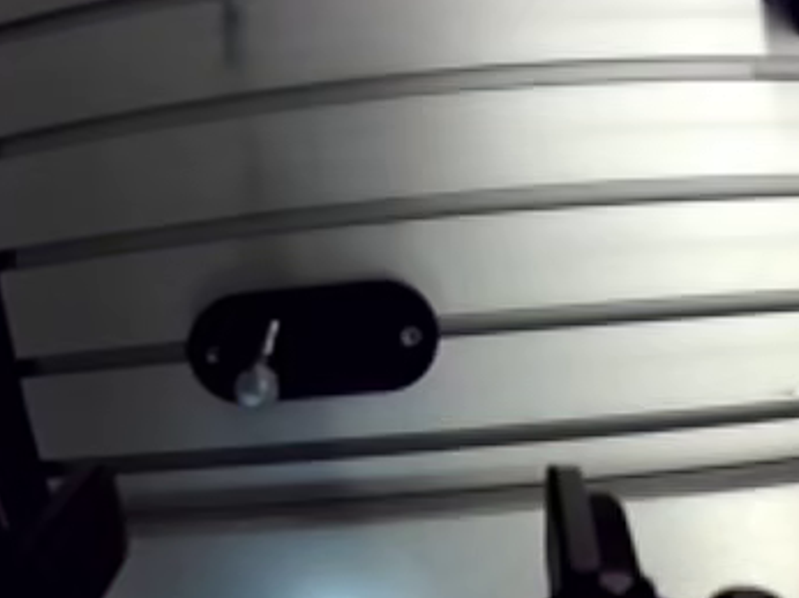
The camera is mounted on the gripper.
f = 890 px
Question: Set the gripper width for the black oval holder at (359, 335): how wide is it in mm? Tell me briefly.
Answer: Maybe 43 mm.

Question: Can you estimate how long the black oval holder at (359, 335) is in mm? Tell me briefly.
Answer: close to 107 mm

